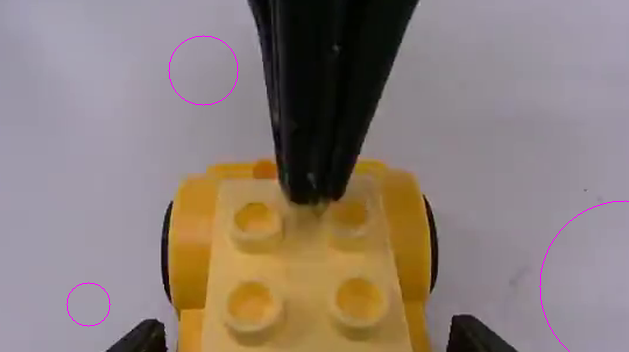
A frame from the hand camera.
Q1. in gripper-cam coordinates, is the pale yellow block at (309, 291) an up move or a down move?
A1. up

